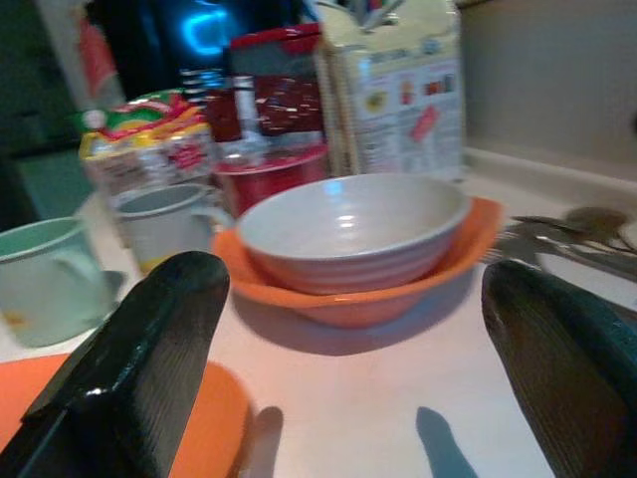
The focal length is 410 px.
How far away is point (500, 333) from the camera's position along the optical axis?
0.307ft

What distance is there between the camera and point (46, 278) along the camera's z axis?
0.978 feet

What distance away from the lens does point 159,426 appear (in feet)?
0.223

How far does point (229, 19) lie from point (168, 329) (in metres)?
0.609

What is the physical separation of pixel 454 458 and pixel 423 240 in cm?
10.4

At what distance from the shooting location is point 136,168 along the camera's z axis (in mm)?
459

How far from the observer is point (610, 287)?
26.3 cm

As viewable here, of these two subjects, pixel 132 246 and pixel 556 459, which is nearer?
pixel 556 459

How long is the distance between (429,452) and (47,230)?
13.58 inches

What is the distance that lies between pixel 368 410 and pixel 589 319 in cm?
16.1

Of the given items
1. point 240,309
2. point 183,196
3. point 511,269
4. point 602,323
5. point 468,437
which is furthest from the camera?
point 183,196

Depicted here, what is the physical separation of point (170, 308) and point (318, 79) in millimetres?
475

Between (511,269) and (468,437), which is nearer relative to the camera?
(511,269)

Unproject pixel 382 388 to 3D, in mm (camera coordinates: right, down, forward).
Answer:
(33, 83, 221)

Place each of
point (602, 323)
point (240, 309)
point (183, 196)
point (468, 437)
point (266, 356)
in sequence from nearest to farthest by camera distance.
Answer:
point (602, 323)
point (468, 437)
point (266, 356)
point (240, 309)
point (183, 196)

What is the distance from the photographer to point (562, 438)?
0.073m

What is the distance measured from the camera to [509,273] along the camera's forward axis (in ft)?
0.299

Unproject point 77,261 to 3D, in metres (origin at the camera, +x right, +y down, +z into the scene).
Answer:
(-0.187, 0.018, 0.307)

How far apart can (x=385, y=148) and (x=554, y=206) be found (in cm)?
17.9

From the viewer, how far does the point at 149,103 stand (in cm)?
54.1

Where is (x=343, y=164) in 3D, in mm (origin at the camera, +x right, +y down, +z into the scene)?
(26, -86, 480)

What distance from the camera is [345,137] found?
1.490ft

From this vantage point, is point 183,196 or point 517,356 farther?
point 183,196
